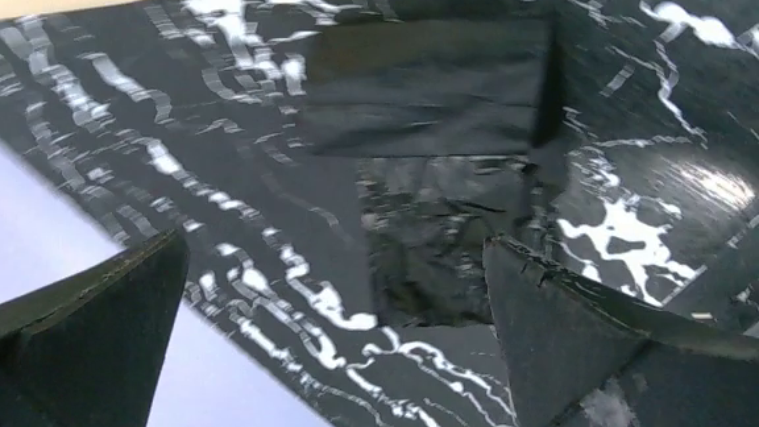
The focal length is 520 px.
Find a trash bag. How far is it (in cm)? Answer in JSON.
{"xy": [438, 106], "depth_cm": 24.6}
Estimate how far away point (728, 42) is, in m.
0.20
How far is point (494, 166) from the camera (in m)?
0.26
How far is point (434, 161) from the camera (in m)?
0.28
